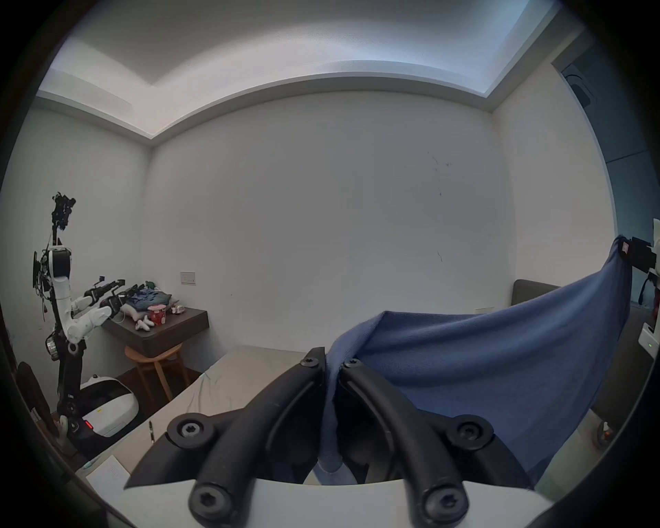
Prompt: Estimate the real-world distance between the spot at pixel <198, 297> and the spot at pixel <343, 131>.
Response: 157.5 cm

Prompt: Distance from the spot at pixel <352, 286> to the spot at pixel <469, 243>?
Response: 80.1 cm

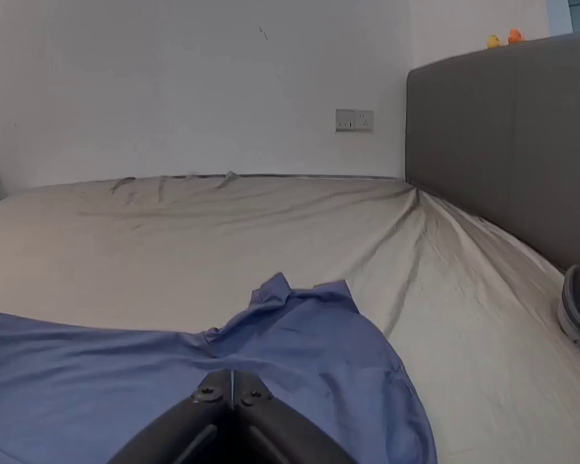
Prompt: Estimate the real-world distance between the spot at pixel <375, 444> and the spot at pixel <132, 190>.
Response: 118.0 cm

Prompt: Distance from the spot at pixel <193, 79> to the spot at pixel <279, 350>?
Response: 126.1 cm

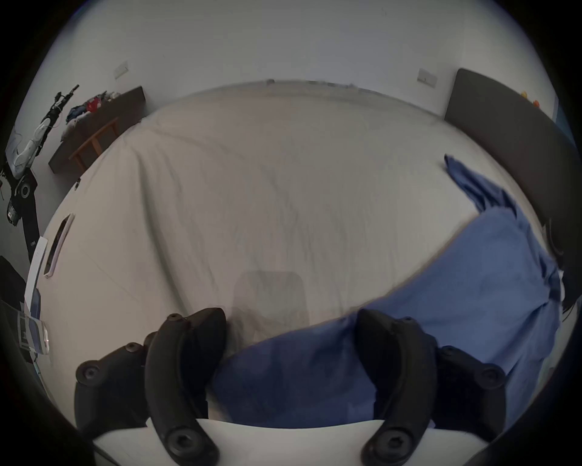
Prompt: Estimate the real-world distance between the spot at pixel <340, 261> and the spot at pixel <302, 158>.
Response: 12.8 cm

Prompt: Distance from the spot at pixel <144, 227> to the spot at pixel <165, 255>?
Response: 5.2 cm

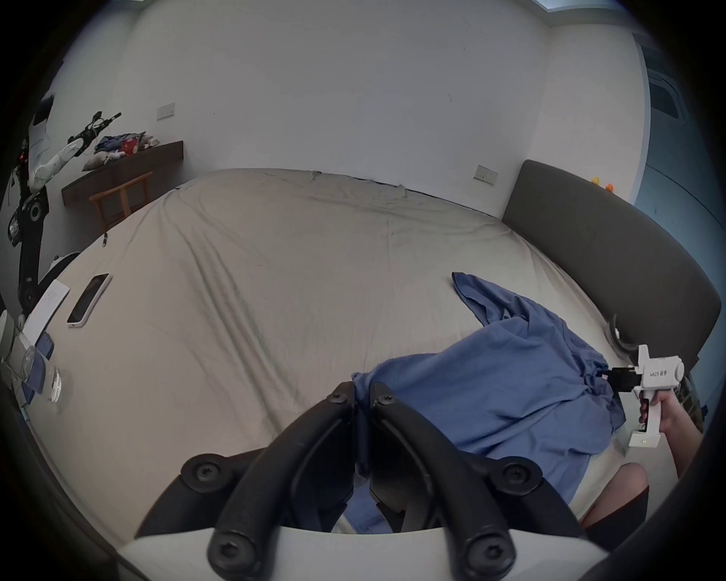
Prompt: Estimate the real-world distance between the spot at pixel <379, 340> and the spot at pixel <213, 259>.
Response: 35.0 cm

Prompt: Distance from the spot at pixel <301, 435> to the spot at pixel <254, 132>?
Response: 142.3 cm

